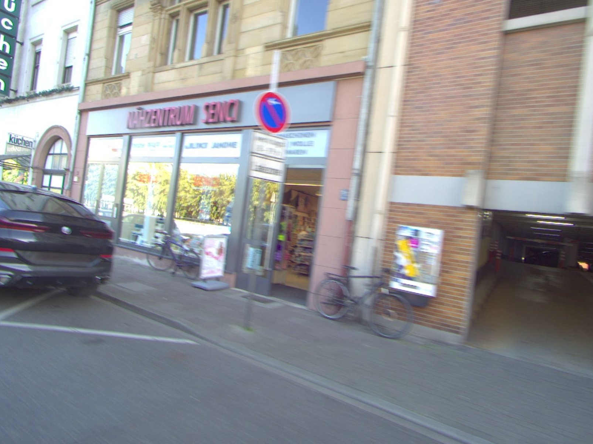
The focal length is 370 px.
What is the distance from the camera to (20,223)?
4.71m

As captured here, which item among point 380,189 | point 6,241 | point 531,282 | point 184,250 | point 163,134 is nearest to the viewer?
point 6,241

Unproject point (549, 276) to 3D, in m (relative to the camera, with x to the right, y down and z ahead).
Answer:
(8.81, 1.83, 12.68)

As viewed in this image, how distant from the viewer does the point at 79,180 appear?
40.5 ft

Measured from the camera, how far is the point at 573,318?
25.5 ft

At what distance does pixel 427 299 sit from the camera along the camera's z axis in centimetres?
571

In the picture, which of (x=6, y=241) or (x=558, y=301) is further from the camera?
(x=558, y=301)

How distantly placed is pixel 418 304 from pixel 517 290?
602 cm

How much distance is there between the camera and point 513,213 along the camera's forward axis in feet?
18.6

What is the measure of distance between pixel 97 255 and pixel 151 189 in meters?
5.42

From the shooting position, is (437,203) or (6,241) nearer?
(6,241)

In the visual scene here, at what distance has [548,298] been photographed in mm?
9362

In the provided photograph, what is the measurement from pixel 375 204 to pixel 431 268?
4.91ft

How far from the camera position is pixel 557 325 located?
23.5 ft

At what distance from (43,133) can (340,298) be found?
13.8m

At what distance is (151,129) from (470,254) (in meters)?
8.71

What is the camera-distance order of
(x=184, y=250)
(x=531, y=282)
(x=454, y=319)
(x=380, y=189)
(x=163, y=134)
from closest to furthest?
(x=454, y=319), (x=380, y=189), (x=184, y=250), (x=163, y=134), (x=531, y=282)

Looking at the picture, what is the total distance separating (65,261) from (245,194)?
396 centimetres

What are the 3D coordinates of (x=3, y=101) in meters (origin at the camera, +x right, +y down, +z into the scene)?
(-12.84, -5.07, 16.21)

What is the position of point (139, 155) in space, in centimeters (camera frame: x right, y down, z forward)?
(-460, -188, 1080)

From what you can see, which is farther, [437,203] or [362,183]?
[362,183]

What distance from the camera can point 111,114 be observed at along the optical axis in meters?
11.5

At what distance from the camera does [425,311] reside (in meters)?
5.97
